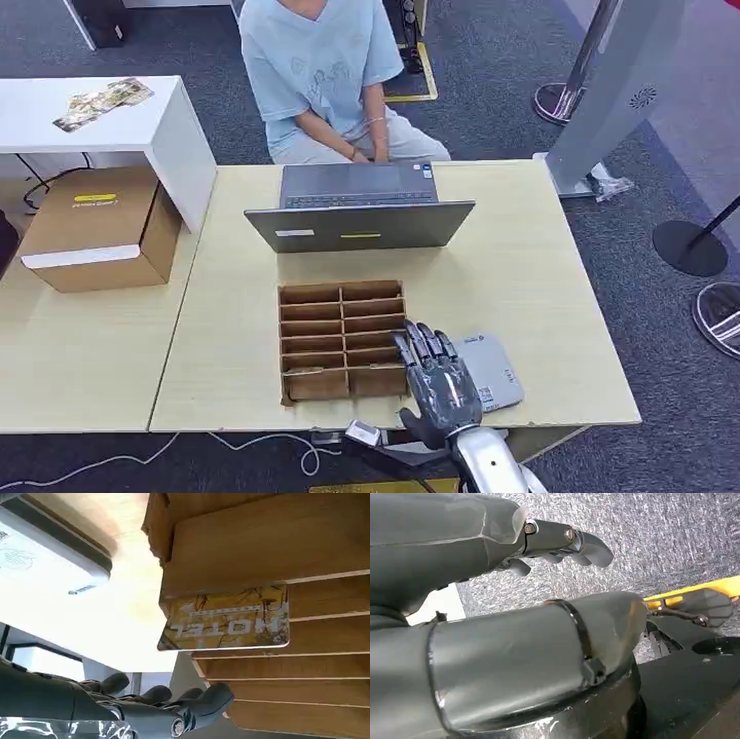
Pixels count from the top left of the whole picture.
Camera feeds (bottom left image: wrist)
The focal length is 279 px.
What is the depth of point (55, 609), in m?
0.382
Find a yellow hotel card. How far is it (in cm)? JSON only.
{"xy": [226, 618], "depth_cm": 12.1}
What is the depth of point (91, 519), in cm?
21.5
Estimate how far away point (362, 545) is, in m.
0.113
